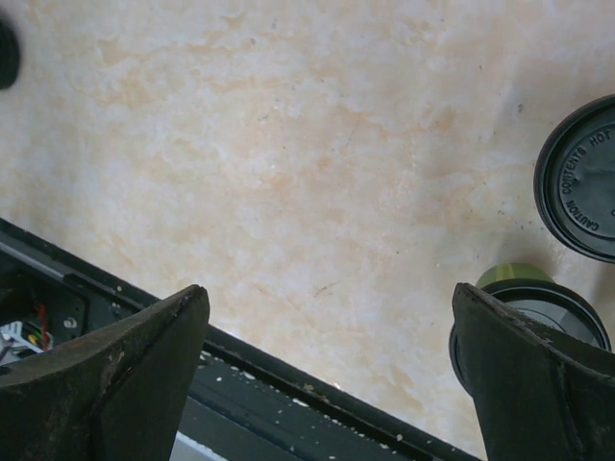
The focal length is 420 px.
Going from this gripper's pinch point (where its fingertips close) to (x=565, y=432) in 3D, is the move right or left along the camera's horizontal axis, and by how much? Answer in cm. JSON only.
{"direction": "right", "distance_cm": 4.0}

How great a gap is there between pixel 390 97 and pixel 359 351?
0.782 feet

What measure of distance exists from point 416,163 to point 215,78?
21.1cm

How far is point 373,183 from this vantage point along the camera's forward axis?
0.367 meters

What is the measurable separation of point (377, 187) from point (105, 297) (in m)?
0.364

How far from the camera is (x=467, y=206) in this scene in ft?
1.112

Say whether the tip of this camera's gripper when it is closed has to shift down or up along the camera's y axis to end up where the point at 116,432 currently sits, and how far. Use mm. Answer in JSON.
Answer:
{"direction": "down", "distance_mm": 21}

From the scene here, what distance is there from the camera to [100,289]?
0.530 metres

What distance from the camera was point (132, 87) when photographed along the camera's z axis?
449 millimetres

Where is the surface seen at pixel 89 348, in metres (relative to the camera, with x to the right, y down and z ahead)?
(-0.046, 0.025, 0.091)

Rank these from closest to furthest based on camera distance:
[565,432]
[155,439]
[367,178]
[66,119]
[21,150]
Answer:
1. [565,432]
2. [155,439]
3. [367,178]
4. [66,119]
5. [21,150]

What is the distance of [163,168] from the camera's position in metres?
0.452

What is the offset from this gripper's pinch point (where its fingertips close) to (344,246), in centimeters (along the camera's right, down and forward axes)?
(2.7, -0.7, 24.0)

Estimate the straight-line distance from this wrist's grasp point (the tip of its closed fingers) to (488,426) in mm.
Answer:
66

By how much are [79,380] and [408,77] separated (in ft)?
1.080

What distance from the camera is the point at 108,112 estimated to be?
18.40 inches

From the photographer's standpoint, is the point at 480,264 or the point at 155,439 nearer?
the point at 155,439

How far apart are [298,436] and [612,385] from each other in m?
0.436

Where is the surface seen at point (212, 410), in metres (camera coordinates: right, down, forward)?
(-0.107, 0.205, 0.479)

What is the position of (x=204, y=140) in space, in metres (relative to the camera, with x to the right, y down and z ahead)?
(-0.102, -0.090, 0.426)

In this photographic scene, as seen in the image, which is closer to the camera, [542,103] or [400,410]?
[542,103]

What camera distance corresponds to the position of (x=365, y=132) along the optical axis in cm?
36.2

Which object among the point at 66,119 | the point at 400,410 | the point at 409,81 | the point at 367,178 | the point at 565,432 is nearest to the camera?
the point at 565,432

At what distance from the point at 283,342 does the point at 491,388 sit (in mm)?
341

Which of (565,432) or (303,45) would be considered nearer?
(565,432)

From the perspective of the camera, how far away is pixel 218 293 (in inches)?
17.88

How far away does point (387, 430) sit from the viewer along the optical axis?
0.414 metres
